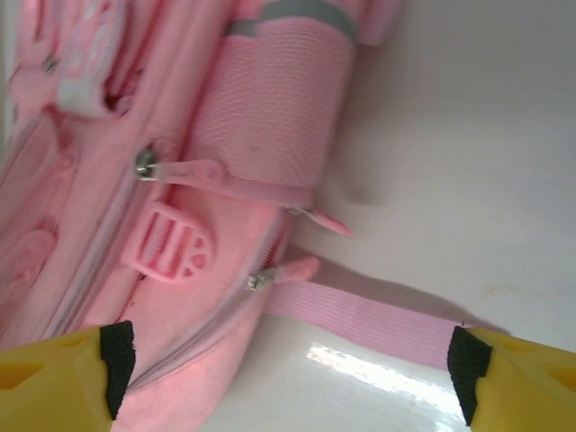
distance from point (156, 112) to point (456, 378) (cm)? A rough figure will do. approximately 16 centimeters
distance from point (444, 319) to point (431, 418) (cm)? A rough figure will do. approximately 5 centimeters
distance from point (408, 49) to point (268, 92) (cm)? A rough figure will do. approximately 9 centimeters
